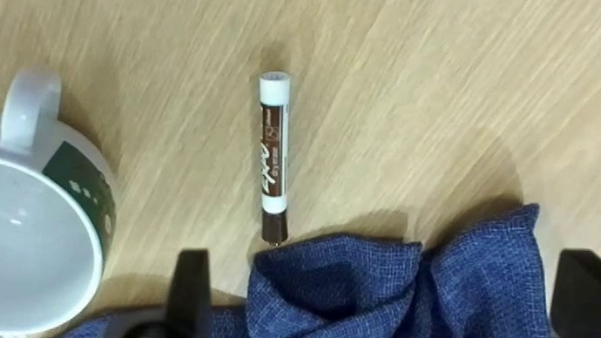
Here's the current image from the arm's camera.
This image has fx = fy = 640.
What depth would a depth sensor at the camera report for the surface at (213, 82)? Give it in metres. Tell me briefly. Answer: The depth of the surface at (213, 82) is 0.382 metres.
How far away does the surface at (15, 228) sit from the point where this was shot? Give it in metres. Answer in a sentence. Answer: In camera coordinates, the surface at (15, 228) has a depth of 0.408 metres.
If I'm looking through this camera, how far away is the surface at (172, 38)? Give it in metres. Tell me briefly. Answer: The surface at (172, 38) sits 0.368 metres from the camera.
how far away is the surface at (385, 53) from the surface at (341, 18)
Give it in metres. Answer in a sentence. Answer: The direct distance between the surface at (341, 18) and the surface at (385, 53) works out to 0.034 metres.
